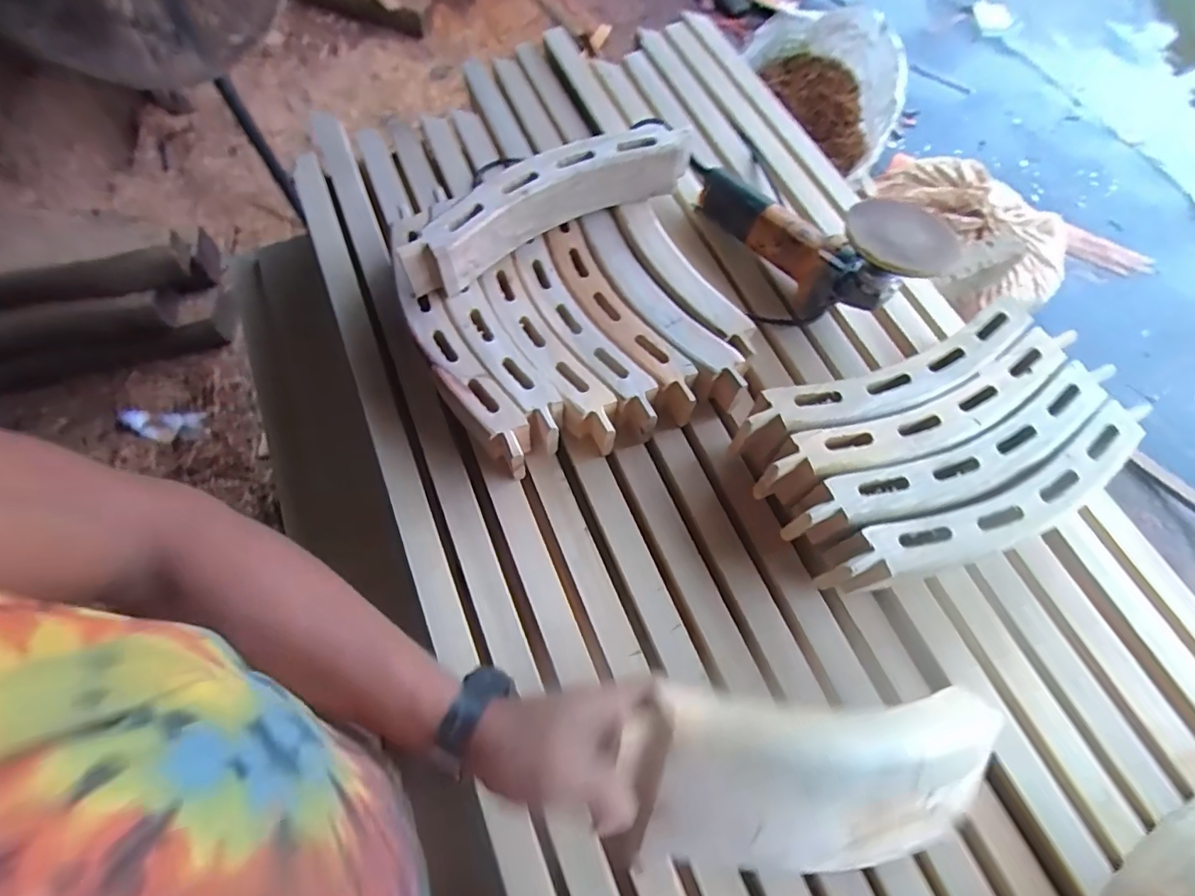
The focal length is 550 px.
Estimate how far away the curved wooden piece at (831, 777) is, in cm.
36.9
